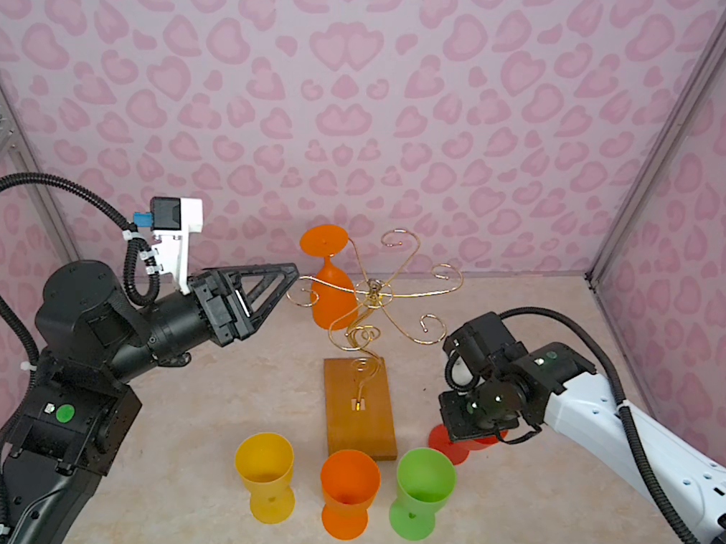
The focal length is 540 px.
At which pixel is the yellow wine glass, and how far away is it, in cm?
(265, 462), 83.6 cm
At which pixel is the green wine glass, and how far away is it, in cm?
(427, 480), 81.8 cm
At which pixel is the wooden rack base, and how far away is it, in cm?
(359, 418), 99.0 cm
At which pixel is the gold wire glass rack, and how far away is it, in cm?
(356, 335), 84.3 cm
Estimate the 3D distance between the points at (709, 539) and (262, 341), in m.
0.823
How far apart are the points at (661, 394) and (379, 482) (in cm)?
68.1
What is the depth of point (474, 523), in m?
0.878
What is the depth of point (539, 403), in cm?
56.5
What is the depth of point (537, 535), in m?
0.866
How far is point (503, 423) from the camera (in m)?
0.683
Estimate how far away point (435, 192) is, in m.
1.093
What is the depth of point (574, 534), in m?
0.867
